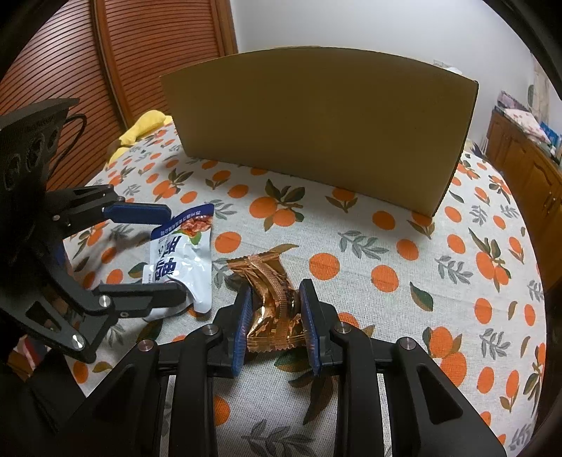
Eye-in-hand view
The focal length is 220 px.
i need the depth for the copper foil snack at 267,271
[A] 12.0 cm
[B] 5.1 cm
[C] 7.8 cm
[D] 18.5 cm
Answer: [A] 12.0 cm
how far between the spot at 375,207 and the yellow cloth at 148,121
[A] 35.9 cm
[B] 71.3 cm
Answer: [B] 71.3 cm
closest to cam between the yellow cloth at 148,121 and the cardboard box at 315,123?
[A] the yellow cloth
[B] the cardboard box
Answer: [B] the cardboard box
